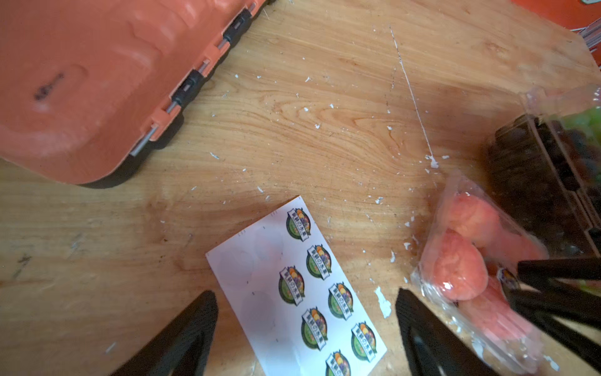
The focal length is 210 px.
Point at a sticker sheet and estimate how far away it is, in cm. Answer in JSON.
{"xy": [307, 325], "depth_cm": 13.7}
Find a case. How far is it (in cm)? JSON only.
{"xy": [107, 65], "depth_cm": 9.1}
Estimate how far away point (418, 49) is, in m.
0.270
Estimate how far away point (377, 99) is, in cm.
22.0
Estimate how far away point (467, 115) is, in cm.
25.9
